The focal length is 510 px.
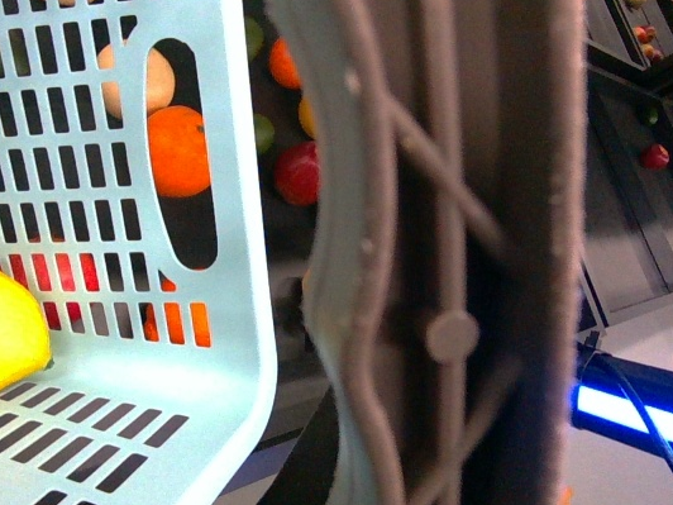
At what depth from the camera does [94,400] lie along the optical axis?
0.778 ft

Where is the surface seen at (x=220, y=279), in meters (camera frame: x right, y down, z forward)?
(-0.054, 0.013, 0.235)

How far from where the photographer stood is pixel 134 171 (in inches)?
9.17

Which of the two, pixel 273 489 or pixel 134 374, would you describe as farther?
pixel 134 374

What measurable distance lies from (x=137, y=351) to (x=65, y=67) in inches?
5.37

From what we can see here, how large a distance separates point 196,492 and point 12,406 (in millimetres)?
119

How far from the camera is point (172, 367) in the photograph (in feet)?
0.80

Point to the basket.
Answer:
[196,214]

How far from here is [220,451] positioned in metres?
0.20

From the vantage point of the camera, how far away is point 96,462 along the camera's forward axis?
0.20 metres

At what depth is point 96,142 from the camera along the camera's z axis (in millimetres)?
240

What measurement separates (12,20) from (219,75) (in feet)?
0.35

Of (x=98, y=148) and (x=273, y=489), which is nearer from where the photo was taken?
(x=273, y=489)

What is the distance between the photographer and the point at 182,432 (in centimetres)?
21.5

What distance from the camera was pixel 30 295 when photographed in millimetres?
261

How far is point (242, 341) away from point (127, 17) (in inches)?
6.12

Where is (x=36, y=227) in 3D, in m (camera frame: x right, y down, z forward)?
(-0.159, -0.013, 0.265)
